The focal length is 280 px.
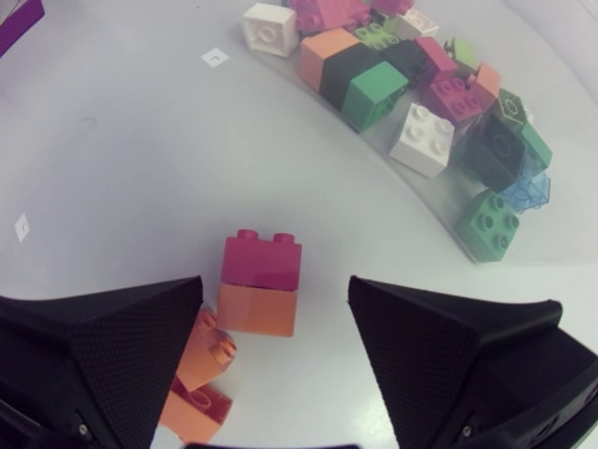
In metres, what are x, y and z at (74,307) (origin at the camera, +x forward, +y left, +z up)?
(0.046, 0.049, -0.019)

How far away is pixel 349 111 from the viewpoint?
151 millimetres

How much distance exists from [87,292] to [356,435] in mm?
177

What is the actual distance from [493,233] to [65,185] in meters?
0.264

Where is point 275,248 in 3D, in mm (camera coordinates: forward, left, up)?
(115, 9, -10)

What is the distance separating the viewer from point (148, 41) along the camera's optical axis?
0.180m

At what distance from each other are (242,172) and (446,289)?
13.6 cm

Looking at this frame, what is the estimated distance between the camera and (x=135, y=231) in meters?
0.143

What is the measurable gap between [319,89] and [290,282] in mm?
113

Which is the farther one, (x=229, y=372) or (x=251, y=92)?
(x=251, y=92)

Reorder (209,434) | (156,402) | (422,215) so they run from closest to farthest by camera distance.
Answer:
(156,402) → (209,434) → (422,215)

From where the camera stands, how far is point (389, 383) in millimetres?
76

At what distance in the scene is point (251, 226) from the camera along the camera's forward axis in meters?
0.149

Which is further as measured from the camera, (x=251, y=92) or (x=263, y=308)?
(x=251, y=92)

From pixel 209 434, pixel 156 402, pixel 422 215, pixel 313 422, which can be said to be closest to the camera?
pixel 156 402

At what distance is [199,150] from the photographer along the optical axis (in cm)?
15.7

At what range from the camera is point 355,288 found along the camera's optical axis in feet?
0.346

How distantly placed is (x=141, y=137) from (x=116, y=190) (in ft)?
0.125

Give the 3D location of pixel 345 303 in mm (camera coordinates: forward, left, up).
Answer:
(142, -24, -41)

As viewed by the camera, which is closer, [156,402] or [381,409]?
[156,402]

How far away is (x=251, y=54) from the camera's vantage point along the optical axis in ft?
0.583

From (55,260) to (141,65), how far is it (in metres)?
0.160

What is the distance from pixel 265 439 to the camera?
0.121m
